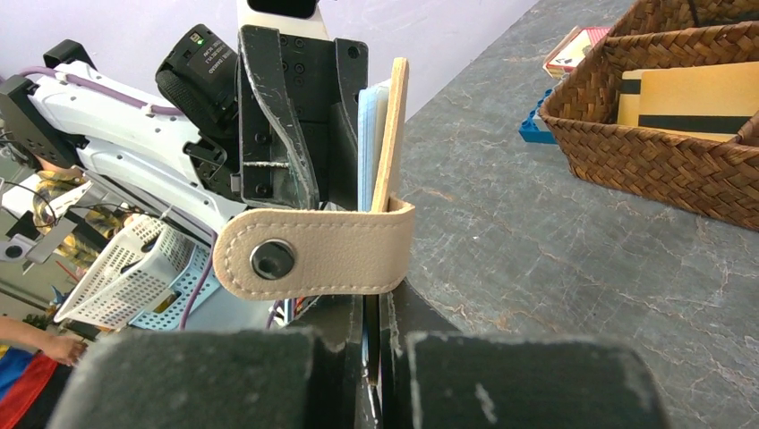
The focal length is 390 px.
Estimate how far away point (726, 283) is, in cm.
23.4
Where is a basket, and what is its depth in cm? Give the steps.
Position in the image: (140, 263)
Endpoints: (96, 325), (170, 227)
Size in pixels = √((170 − 96)² + (325 − 227)²) = 123 px
Actual size ≈ 24.9 cm
Depth = focal length × actual size ÷ size in pixels = 390 × 24.9 ÷ 123 = 79.0 cm
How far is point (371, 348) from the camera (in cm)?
9.6
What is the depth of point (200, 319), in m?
0.79
